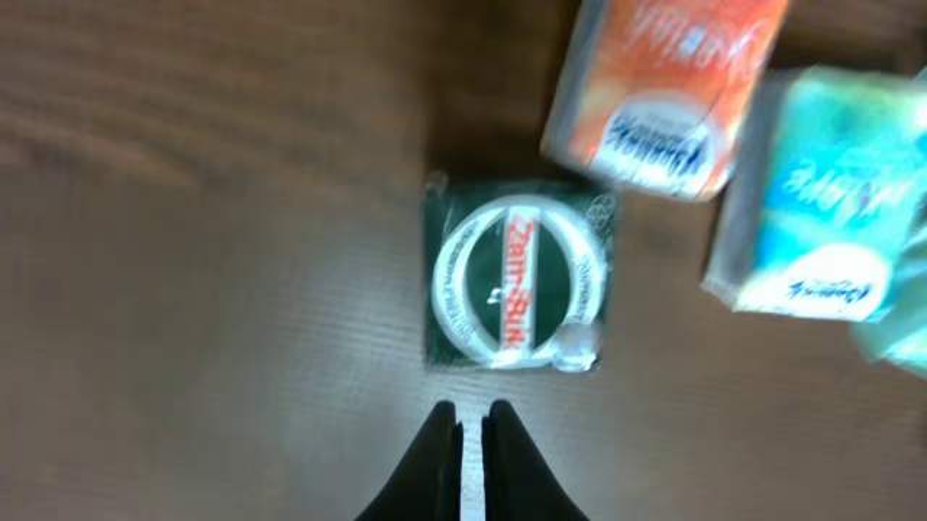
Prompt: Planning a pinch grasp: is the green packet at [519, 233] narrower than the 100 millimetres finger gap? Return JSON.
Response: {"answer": true}

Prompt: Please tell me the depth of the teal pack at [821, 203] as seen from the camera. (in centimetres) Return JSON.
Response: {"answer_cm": 13.8}

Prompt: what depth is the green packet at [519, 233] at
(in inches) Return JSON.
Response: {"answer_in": 5.8}

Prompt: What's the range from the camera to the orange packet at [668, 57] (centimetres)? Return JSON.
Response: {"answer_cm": 13.2}

